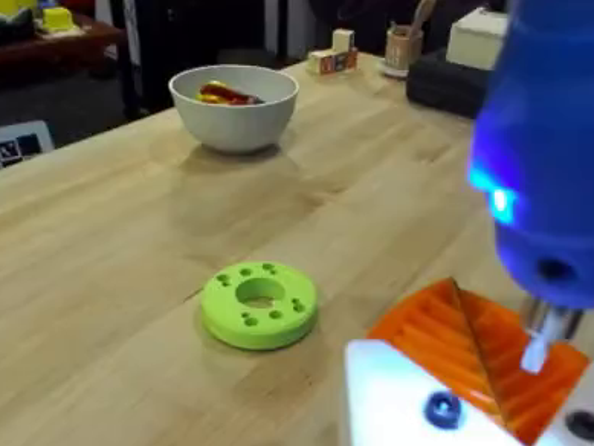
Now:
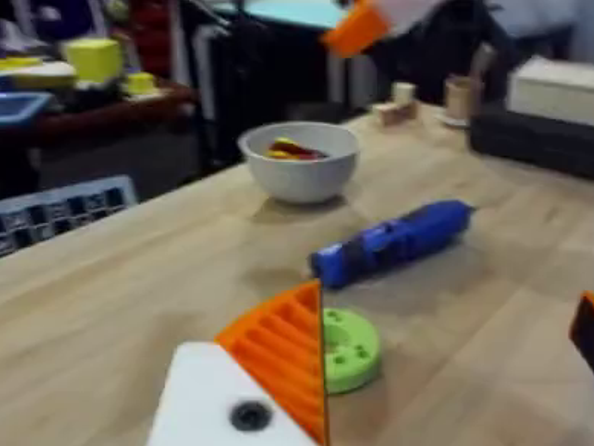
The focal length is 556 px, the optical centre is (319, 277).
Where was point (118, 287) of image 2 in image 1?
[32, 240]
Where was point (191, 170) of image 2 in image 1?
[115, 118]
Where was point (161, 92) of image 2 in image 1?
[80, 30]
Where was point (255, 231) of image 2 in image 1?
[185, 180]
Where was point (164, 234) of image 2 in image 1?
[83, 182]
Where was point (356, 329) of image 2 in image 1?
[292, 282]
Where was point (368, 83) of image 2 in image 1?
[306, 31]
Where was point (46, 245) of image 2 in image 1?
out of view
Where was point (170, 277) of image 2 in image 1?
[91, 228]
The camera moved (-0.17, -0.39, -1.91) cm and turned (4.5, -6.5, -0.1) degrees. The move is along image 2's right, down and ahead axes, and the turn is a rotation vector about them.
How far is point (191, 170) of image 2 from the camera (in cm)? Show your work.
Match in image 1: (115, 118)
Lens distortion: small
Corrected for the turn = (115, 118) rotated by (-4.5, 6.5, 0.1) degrees = (187, 169)
Parallax in x = 187 − 191 = -4 px, too small to triangulate
Depth ≈ 324.6 cm
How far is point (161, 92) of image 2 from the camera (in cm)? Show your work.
Match in image 1: (80, 30)
Lens distortion: small
Corrected for the turn = (80, 30) rotated by (-4.5, 6.5, 0.1) degrees = (158, 89)
Parallax in x = 158 − 161 = -3 px, too small to triangulate
Depth ≈ 161.3 cm
